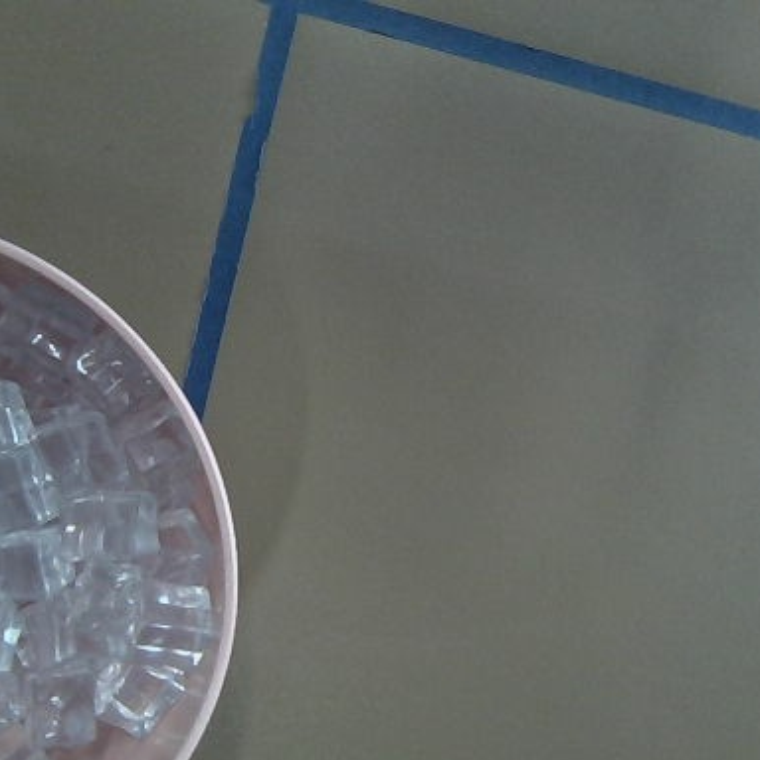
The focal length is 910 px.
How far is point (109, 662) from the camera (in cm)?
29.7
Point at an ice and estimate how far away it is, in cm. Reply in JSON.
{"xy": [113, 525], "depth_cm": 29.2}
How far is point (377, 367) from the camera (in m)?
0.349
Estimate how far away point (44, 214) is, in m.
0.339
